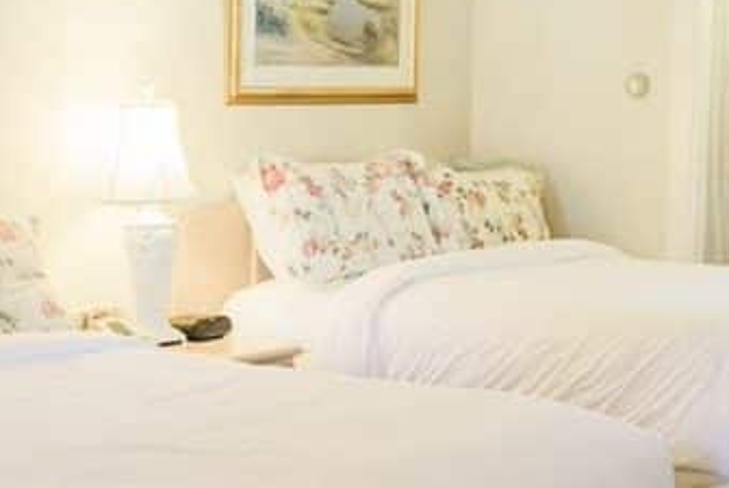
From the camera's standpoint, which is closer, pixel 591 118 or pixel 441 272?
pixel 441 272

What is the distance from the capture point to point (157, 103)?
15.6 feet

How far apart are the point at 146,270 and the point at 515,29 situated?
228cm

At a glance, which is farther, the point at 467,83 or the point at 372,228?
the point at 467,83

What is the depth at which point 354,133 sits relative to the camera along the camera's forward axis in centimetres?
579

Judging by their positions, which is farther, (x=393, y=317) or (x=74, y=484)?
(x=393, y=317)

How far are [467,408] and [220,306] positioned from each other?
213 cm

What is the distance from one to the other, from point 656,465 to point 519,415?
29 centimetres

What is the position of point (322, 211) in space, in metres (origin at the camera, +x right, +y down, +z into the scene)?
(-0.13, -0.10, 5.09)

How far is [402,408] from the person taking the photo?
10.4 feet

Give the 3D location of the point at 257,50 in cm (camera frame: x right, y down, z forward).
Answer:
(-35, -64, 536)

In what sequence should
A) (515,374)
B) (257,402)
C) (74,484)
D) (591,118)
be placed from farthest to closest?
1. (591,118)
2. (515,374)
3. (257,402)
4. (74,484)

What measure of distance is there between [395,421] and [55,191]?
1942 mm

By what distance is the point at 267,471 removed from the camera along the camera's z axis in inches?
106

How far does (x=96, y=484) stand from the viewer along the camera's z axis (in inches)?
103

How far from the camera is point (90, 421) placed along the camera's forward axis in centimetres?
306

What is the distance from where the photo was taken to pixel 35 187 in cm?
463

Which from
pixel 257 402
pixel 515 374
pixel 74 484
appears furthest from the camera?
pixel 515 374

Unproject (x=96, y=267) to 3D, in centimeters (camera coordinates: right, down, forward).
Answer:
(-78, 7, 480)

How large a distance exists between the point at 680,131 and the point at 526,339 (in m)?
1.73

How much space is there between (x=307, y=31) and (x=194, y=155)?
679mm

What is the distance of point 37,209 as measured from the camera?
464cm

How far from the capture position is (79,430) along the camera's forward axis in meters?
2.99
